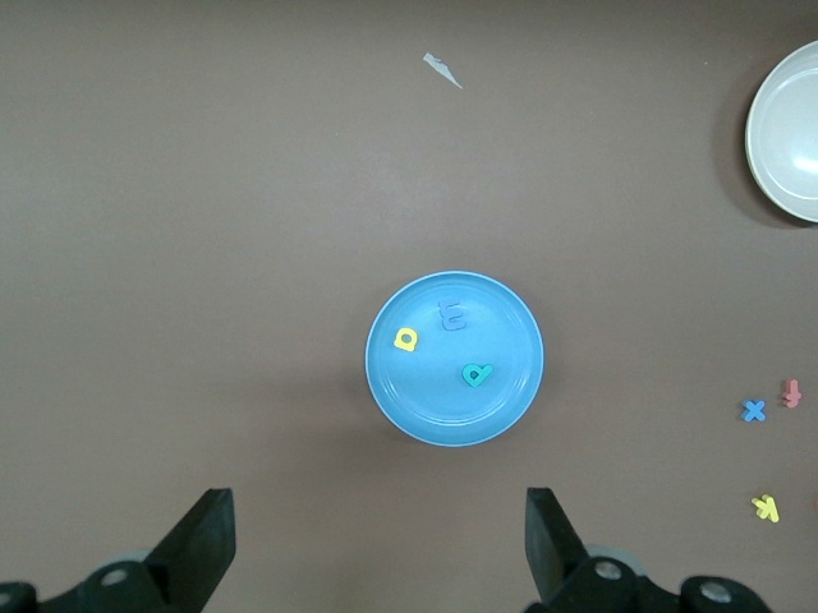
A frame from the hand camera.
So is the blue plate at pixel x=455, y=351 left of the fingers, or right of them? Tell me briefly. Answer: Right!
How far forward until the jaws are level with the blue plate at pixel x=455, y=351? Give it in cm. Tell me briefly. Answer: About 40.2 centimetres, forward only.
